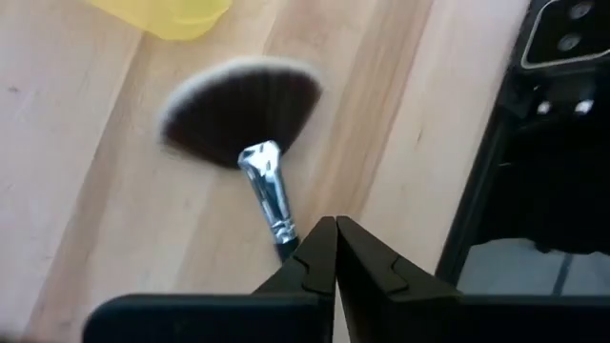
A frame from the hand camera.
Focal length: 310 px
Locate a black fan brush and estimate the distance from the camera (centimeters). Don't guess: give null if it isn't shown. (243,112), 14 cm
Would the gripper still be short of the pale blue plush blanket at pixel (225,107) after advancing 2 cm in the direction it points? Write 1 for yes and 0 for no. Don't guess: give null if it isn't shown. null
